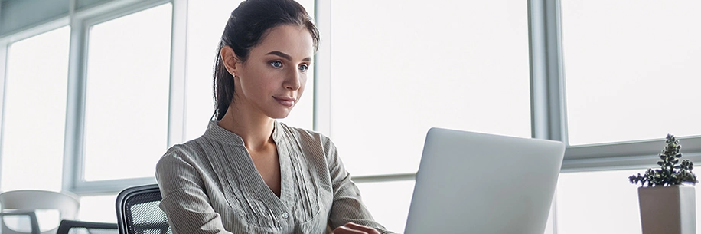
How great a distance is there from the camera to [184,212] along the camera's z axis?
4.11 ft

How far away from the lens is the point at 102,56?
5.43 metres

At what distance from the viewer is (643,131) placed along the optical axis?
274cm

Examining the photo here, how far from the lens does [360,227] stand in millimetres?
980

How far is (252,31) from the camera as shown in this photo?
1.52 meters

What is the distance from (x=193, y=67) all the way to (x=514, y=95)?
2.30 meters

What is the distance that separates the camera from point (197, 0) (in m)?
4.71

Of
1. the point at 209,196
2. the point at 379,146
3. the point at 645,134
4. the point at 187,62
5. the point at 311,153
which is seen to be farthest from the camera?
the point at 187,62

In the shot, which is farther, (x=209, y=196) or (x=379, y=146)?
(x=379, y=146)

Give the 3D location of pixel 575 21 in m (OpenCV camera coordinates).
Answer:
(0.91, -0.39, 2.97)

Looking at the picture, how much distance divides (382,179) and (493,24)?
3.00ft

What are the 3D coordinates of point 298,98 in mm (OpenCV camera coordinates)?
(-111, -39, 1544)

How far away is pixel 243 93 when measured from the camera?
1541mm

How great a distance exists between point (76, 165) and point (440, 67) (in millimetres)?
3270

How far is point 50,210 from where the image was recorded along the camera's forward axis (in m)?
4.92

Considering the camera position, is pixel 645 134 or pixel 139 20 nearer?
pixel 645 134

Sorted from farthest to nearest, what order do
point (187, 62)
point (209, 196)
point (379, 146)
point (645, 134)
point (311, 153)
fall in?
point (187, 62) → point (379, 146) → point (645, 134) → point (311, 153) → point (209, 196)

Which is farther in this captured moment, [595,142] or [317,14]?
[317,14]

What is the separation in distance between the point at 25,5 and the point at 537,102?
4.73 metres

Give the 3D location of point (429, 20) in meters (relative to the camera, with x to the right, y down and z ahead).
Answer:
(0.38, -0.47, 3.54)

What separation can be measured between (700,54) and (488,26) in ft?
3.04

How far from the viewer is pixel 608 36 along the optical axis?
2.90m

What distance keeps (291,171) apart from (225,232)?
32 cm
